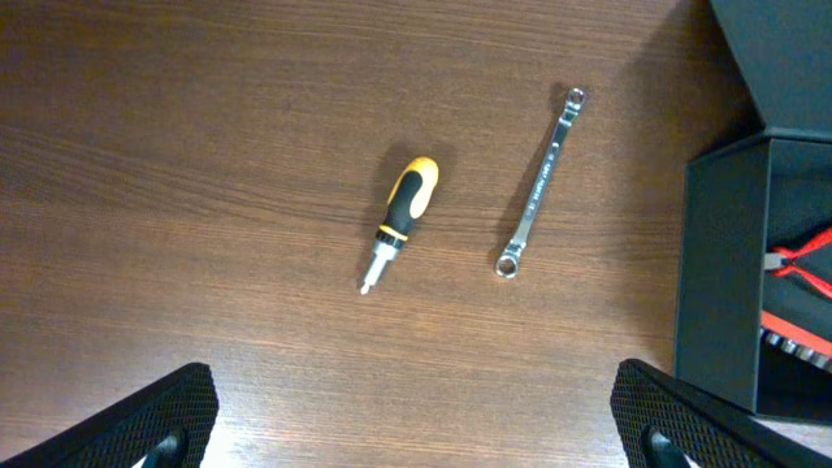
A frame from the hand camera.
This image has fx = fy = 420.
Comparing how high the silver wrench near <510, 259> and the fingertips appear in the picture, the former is higher.
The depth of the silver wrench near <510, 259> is 0.35 meters.
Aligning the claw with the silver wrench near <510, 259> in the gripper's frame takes 0.08 meters right and 0.10 meters down.
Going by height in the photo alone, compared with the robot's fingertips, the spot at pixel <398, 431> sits lower.
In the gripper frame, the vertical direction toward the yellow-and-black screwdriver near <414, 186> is down.
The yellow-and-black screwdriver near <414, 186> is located 0.24 meters from the end effector's fingertips.
